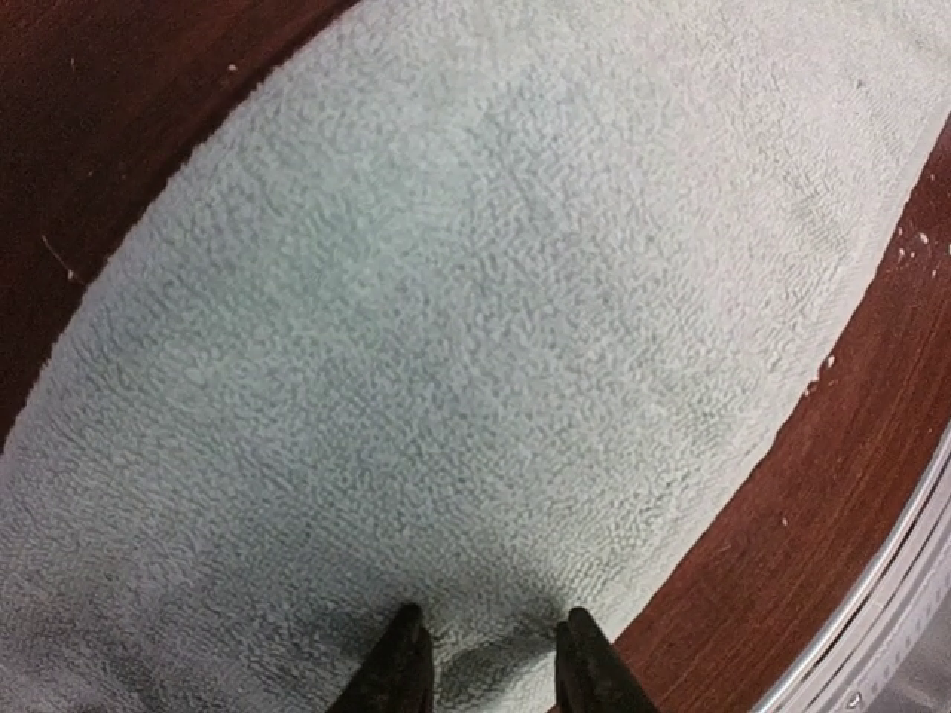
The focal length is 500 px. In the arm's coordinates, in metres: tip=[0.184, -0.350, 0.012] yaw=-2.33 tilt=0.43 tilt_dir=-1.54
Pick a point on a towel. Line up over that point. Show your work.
Towel: at (453, 334)
Spot straight below the gripper: (486, 616)
Gap right in the picture ≈ -0.007 m
Gap up in the picture ≈ 0.060 m
Picture right, in the arm's axes = (cos(yaw), sin(yaw)) = (cos(-2.33), sin(-2.33)) = (-0.688, -0.725)
Picture up, in the arm's axes = (-sin(yaw), cos(yaw)) = (0.725, -0.688)
Move = gap right * picture right + gap up * picture up = -0.007 * (-0.688, -0.725) + 0.060 * (0.725, -0.688) = (0.048, -0.036) m
Target = tip + move = (0.184, -0.350) + (0.048, -0.036) = (0.232, -0.386) m
Distance to move = sqrt(0.048^2 + (-0.036)^2) = 0.060 m
Lined up before moving (within 0.02 m)? 0.060 >= 0.02, so no
